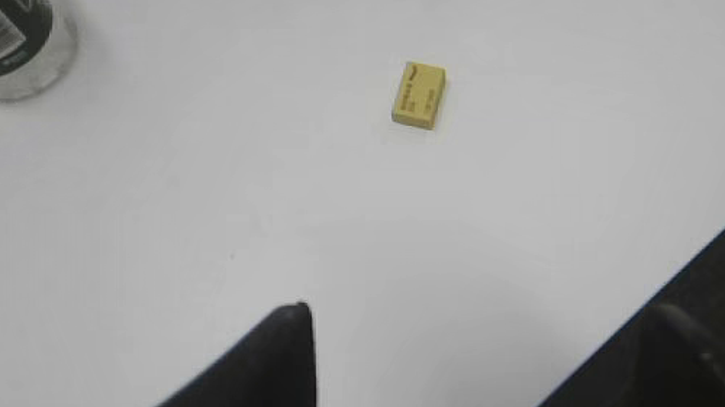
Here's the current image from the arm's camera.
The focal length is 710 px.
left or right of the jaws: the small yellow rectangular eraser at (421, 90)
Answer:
left
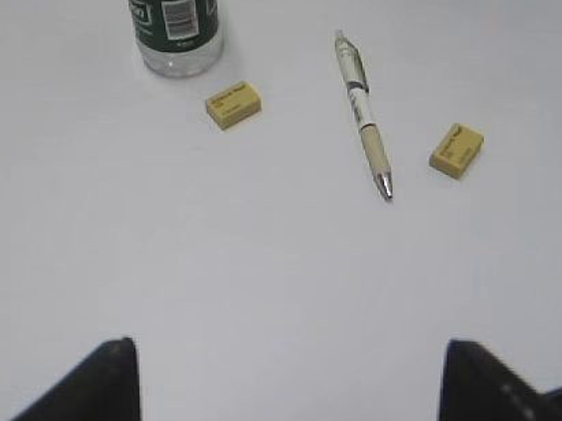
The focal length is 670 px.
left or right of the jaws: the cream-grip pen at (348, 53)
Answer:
right
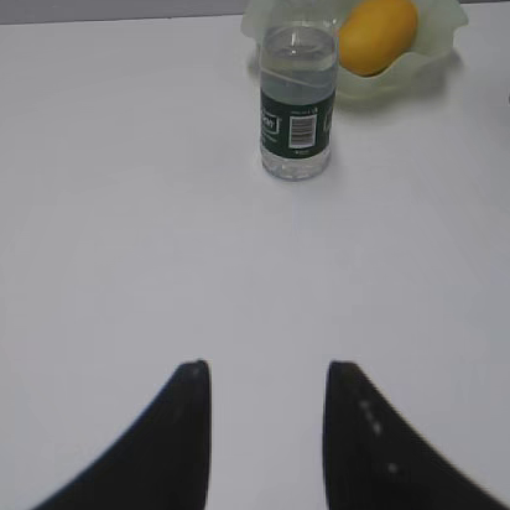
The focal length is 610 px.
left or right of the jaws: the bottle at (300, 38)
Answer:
right
